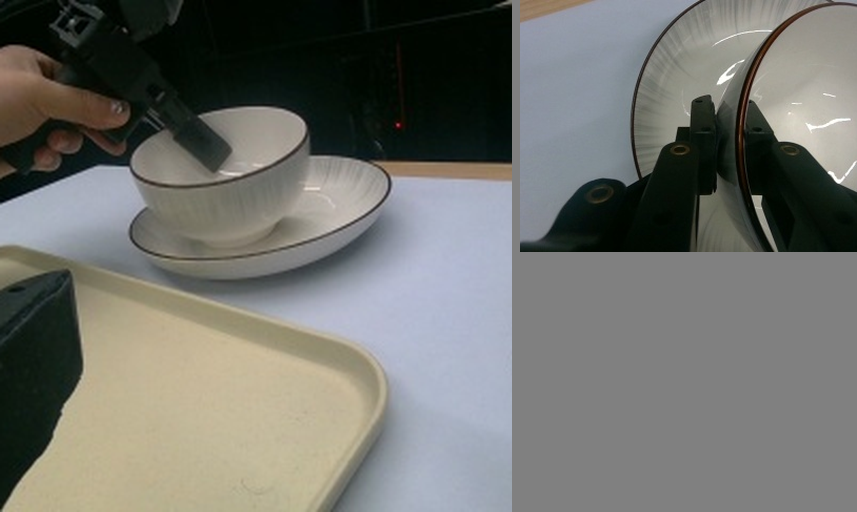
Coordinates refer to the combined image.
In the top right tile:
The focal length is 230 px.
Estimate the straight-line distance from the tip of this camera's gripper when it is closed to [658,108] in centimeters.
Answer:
4.2

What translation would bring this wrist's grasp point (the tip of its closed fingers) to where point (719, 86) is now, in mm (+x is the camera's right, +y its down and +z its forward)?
(9, -22, 48)

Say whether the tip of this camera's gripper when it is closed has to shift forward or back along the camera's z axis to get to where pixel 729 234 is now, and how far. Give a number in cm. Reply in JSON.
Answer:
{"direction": "forward", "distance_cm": 2.4}

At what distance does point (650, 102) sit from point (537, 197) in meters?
0.088

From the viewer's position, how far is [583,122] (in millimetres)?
150

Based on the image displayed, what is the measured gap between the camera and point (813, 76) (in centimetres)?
11.0

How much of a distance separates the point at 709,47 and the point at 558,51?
0.100 meters

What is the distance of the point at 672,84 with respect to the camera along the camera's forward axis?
14.3cm

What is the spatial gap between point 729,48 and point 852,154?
0.099 m

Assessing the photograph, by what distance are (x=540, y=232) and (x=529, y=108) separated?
0.244 ft

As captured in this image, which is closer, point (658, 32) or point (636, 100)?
point (636, 100)

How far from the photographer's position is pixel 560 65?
0.510ft

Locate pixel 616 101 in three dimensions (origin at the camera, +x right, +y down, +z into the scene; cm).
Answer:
(-4.7, -1.6, 15.4)

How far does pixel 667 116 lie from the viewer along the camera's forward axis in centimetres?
14.1

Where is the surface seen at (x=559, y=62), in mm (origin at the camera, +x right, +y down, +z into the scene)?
(-84, -42, 156)

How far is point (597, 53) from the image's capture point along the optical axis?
6.27 inches

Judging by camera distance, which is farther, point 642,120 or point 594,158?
point 594,158

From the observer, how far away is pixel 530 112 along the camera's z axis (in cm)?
14.9

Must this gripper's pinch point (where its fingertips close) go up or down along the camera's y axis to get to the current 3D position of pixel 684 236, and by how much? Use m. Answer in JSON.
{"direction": "down", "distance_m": 0.027}

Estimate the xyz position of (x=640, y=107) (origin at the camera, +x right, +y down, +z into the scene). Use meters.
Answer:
(-0.025, -0.010, 0.125)

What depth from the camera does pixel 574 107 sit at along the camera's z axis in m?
0.151

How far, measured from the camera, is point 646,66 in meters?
0.127

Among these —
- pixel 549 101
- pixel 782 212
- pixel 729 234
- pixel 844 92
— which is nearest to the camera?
pixel 782 212

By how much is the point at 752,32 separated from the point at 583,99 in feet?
0.397

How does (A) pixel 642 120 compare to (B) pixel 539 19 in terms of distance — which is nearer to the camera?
(A) pixel 642 120

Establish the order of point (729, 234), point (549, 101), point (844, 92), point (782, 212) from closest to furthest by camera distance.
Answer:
1. point (782, 212)
2. point (844, 92)
3. point (729, 234)
4. point (549, 101)

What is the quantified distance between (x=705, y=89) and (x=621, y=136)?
0.063m
